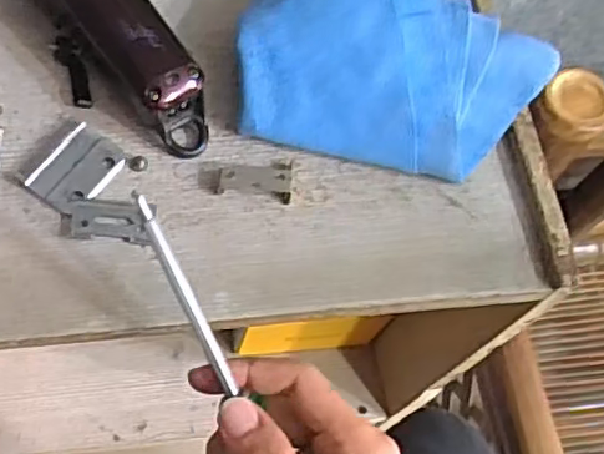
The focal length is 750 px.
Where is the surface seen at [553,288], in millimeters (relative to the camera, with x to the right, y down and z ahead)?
(120, 31, 384)

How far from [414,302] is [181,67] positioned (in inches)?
6.32

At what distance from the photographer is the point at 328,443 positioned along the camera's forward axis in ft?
1.052

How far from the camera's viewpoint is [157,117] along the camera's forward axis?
370 mm

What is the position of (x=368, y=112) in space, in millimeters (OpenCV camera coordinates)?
(31, -55, 384)

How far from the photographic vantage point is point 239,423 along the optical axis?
12.13 inches

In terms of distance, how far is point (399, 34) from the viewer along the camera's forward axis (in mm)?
380

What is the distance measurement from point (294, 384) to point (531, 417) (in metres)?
0.579

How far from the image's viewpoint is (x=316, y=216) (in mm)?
383

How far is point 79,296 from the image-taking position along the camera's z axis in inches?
13.56

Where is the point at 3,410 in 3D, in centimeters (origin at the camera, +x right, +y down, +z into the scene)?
(-24.0, 14.8, 56.9)

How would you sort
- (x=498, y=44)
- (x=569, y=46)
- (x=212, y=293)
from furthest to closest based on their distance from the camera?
(x=569, y=46), (x=498, y=44), (x=212, y=293)

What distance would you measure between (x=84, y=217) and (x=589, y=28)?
1.879 feet

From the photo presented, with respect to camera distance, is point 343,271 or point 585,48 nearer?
point 343,271

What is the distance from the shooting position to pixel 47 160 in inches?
14.50

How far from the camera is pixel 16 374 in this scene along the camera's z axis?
584mm

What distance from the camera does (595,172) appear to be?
3.039 ft

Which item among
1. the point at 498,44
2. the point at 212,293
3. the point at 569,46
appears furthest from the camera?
the point at 569,46

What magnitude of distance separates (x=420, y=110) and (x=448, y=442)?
0.437 metres

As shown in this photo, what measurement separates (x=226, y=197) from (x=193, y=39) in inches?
3.88

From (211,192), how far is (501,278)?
14.8 cm

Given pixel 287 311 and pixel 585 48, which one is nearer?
pixel 287 311
